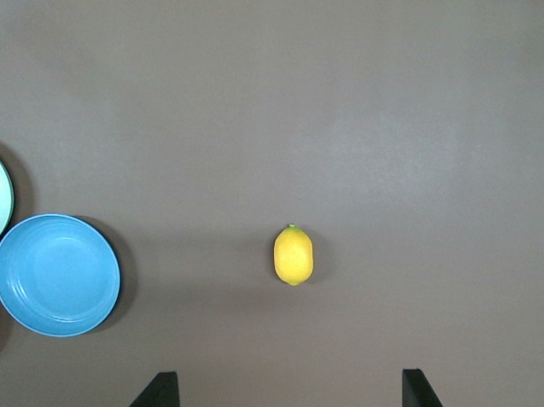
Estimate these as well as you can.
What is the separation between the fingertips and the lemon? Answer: roughly 383 millimeters
